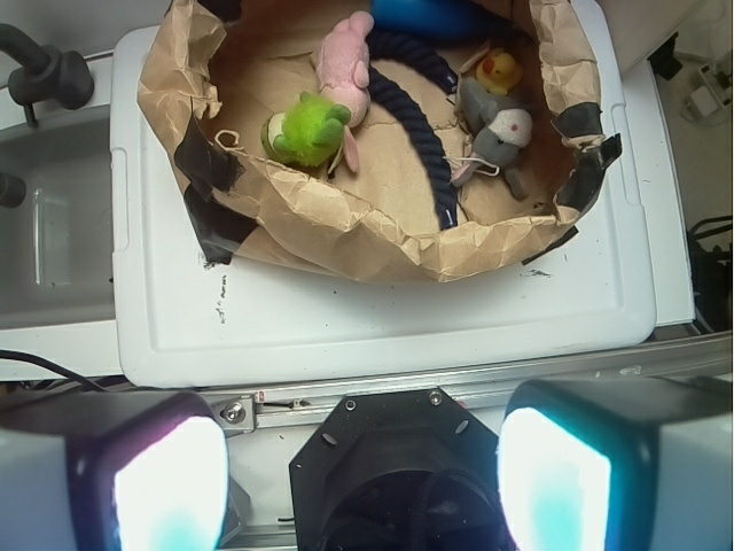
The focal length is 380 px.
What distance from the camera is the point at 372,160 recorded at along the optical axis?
0.293m

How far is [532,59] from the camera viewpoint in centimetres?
25.1

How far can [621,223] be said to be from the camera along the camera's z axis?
0.304 meters

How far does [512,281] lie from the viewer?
0.303m

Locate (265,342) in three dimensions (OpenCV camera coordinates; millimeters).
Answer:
(-66, 49, 301)

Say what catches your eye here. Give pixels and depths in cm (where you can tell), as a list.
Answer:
- paper nest (345, 235): 19.3 cm
- navy rope (419, 121)
- pink plush (346, 63): 25.7 cm
- green animal (304, 129): 24.6 cm

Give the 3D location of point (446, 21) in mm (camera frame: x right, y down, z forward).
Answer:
(72, -191, 266)

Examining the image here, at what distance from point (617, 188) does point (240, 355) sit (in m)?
0.342

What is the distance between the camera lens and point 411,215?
0.290 meters

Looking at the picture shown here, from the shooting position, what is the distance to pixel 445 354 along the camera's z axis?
0.983ft

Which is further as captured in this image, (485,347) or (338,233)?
(485,347)

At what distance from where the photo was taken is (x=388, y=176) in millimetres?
292

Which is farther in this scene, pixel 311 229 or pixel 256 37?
pixel 256 37

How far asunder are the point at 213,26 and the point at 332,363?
23.8cm

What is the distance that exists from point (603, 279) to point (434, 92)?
0.206m

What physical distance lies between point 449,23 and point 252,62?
155 millimetres

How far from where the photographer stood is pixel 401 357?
0.300m

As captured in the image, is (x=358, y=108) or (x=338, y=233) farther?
(x=358, y=108)
